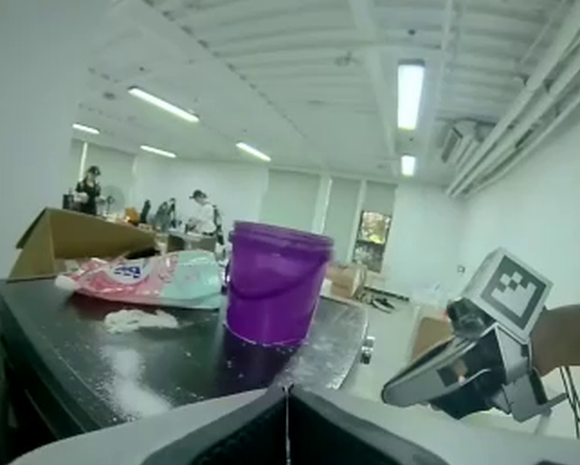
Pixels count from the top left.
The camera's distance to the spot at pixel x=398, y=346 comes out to 2.85 m.
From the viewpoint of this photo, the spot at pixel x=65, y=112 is 1.08 m away.
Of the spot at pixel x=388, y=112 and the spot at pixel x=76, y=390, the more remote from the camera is the spot at pixel x=388, y=112.
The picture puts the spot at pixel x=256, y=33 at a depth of 2.15 m.
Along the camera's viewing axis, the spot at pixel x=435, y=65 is 1.81 m out.
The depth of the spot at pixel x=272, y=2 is 1.73 m.
